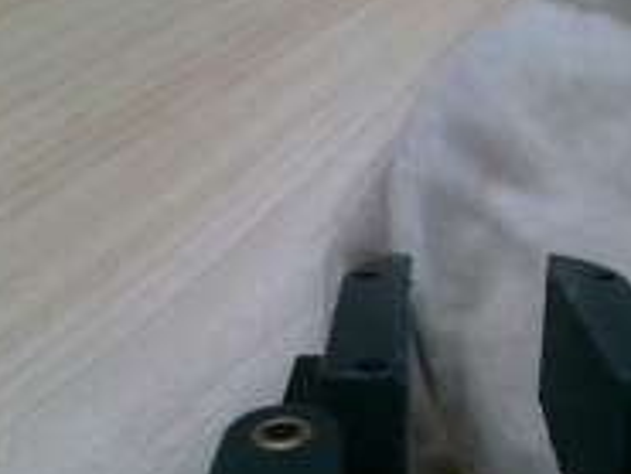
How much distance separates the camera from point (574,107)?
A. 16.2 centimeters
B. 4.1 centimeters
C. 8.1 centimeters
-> A
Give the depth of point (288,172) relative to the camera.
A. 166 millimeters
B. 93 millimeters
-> A
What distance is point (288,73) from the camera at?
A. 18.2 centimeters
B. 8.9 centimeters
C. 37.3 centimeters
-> A
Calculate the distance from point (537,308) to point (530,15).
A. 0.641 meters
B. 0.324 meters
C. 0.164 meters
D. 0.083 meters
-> D
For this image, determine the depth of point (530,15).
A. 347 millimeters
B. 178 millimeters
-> B
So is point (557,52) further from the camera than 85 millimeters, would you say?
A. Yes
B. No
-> A
